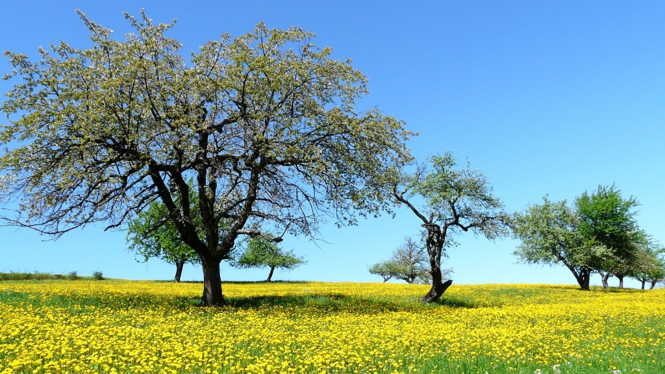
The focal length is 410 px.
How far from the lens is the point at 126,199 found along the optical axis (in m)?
18.7

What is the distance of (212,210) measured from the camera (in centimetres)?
2038

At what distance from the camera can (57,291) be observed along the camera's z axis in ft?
76.4

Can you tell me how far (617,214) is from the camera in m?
46.8

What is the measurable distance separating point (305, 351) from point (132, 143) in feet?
39.6

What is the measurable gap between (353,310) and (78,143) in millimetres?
14706

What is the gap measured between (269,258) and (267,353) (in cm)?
5276

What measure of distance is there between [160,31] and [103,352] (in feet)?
49.6

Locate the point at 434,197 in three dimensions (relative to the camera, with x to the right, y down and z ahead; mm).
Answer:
(6348, 669, 25828)

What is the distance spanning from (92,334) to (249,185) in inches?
382

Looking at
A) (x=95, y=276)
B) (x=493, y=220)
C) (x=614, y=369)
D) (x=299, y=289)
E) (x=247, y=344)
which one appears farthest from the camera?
(x=95, y=276)

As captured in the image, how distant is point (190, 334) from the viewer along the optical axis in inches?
500

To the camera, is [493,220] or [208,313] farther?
[493,220]

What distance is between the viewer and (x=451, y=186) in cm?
2653

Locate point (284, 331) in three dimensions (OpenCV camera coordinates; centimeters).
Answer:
(-157, 476, 1361)

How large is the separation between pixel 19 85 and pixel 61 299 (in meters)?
9.93

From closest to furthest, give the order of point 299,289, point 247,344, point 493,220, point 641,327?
point 247,344 → point 641,327 → point 493,220 → point 299,289

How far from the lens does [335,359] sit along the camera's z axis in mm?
10203

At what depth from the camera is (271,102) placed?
63.6 ft

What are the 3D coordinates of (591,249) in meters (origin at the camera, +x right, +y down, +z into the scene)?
(27.91, 6.76, 44.59)

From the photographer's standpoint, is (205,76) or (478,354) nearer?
(478,354)

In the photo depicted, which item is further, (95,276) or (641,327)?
(95,276)

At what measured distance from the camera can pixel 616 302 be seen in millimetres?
27844
